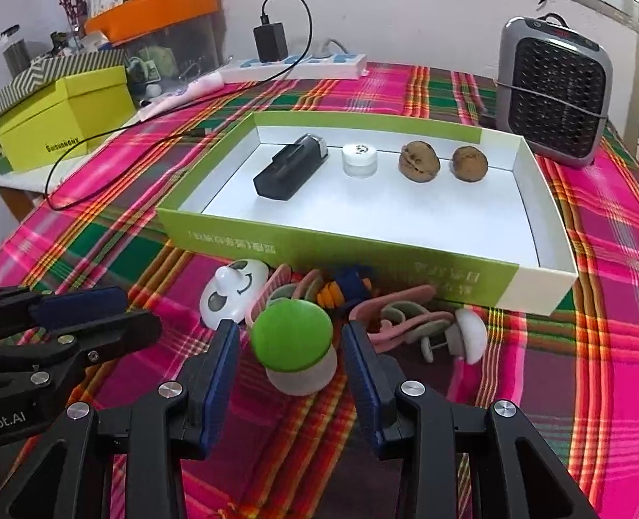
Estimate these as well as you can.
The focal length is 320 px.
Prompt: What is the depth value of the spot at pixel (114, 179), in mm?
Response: About 286 mm from the camera.

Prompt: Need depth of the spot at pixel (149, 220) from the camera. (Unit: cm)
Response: That's 23.0 cm.

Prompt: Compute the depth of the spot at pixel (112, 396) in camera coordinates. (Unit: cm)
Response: About 13.3 cm.

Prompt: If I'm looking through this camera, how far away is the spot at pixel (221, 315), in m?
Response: Close to 0.146 m.

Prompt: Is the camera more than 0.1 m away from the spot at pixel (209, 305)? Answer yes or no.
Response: yes

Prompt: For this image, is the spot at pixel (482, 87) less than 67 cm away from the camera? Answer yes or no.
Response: yes

